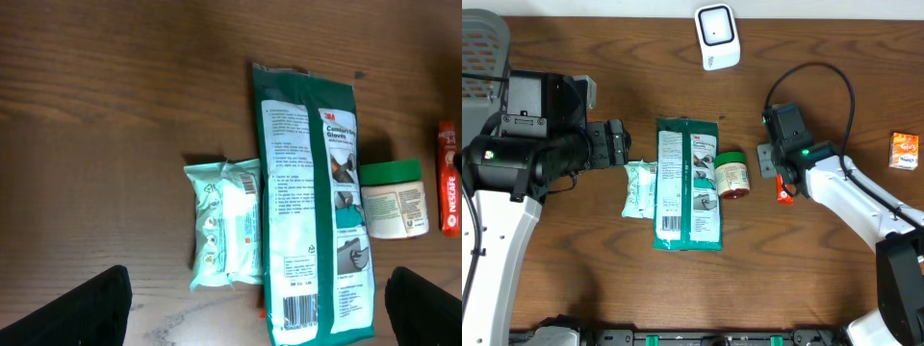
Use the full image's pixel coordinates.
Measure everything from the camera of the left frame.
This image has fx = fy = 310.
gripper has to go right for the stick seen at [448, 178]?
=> Yes
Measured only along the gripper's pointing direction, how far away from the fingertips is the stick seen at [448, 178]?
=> The stick seen at [448, 178] is 28.7 cm ahead.
